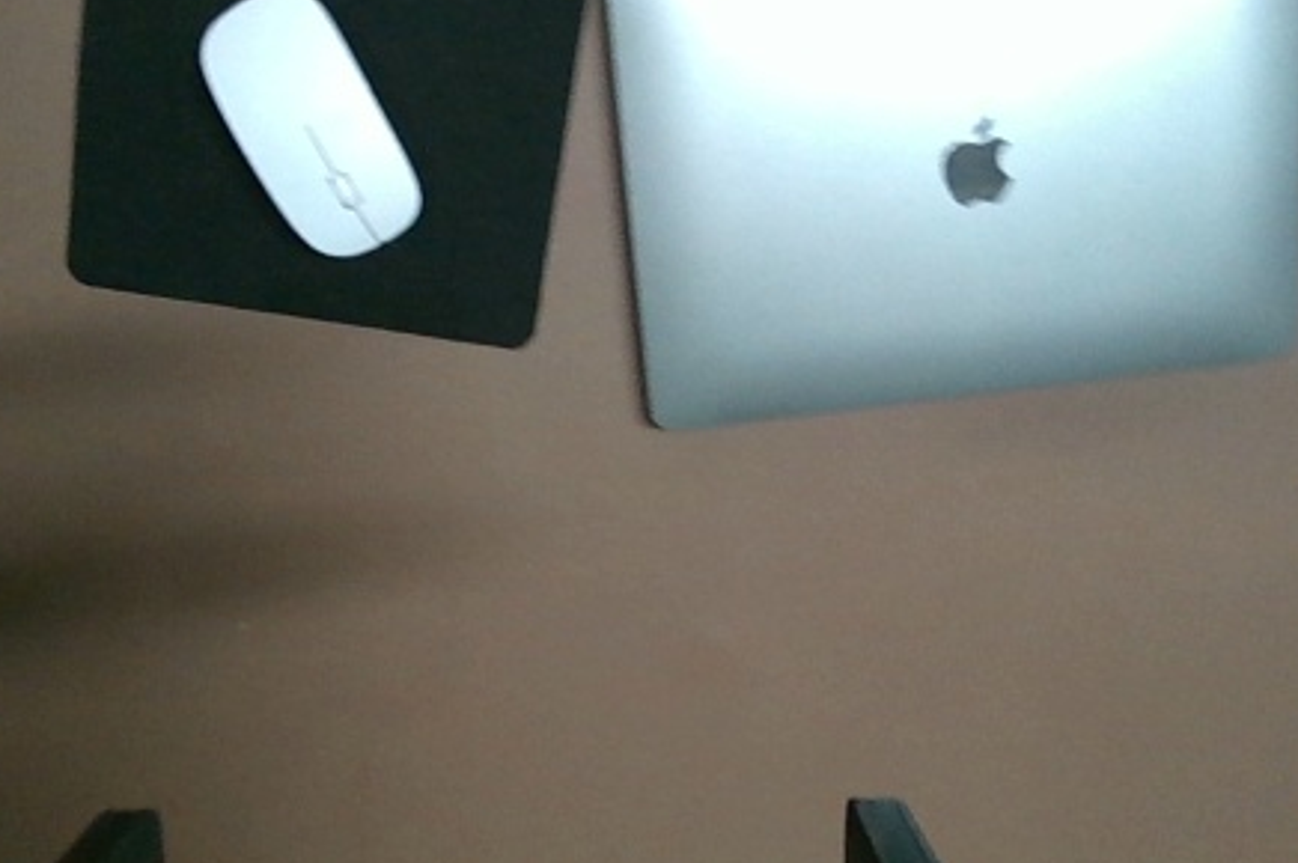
Prompt: Counting pixel columns from the left edge, does the white mouse at (287,84) sit in a higher-numbered column than the silver laptop at (948,150)?
Response: no

Prompt: Approaching the white mouse at (287,84) to sweep it over to the silver laptop at (948,150): come at it from the right or left, in camera terms?
Response: left

Prompt: Suppose the length of the white mouse at (287,84) minus the length of the silver laptop at (948,150) came out below zero. Must something have gone wrong?
Response: no

Prompt: Would you advise leaving a bigger empty area for the silver laptop at (948,150) than for the white mouse at (287,84) on a desk?
Response: yes

